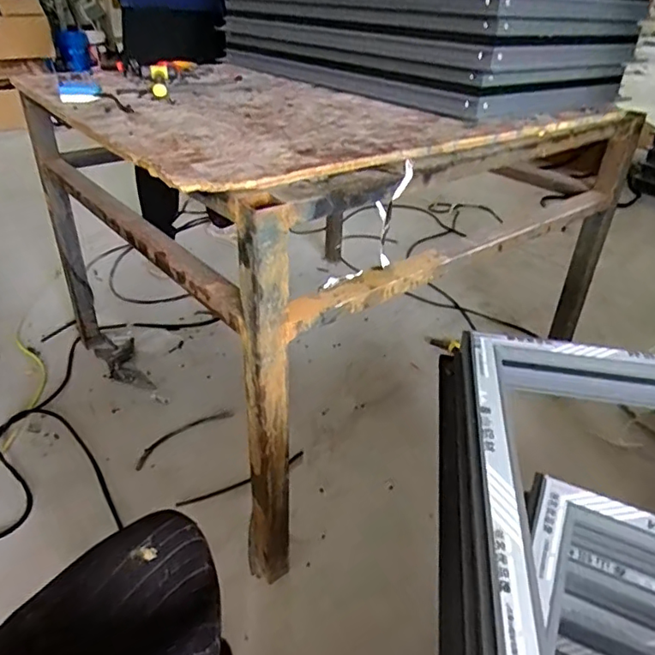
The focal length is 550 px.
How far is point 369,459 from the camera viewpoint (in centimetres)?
128.9

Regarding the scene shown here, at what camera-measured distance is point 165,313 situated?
1727mm

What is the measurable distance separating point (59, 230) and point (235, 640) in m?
0.993

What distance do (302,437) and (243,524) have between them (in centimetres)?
25.9

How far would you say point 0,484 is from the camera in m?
1.149

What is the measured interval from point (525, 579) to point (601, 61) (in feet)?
3.430

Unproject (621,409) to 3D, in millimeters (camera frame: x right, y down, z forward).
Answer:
(703, 196, 1317)

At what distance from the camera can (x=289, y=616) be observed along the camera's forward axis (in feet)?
3.329

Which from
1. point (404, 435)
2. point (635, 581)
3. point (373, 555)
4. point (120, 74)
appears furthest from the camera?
point (404, 435)

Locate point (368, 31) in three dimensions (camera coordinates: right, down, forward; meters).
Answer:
(0.085, -0.619, 1.134)

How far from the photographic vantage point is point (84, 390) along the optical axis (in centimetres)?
140.9

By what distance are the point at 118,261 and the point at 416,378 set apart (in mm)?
1128

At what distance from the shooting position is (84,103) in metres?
0.982

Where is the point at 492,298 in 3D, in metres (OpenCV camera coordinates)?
(0.582, -0.101, 1.935)

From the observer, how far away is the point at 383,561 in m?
1.055

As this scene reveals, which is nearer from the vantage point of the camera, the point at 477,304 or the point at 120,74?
the point at 120,74

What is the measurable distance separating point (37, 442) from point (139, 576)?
92.3 centimetres

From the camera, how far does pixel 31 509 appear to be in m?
1.106

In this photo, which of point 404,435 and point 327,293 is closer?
point 327,293

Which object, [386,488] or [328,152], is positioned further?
[386,488]

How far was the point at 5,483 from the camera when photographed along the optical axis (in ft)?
3.790

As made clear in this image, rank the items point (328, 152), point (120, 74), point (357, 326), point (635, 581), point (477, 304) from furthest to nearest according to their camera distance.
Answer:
point (477, 304)
point (357, 326)
point (120, 74)
point (328, 152)
point (635, 581)

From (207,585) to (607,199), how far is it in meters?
1.096
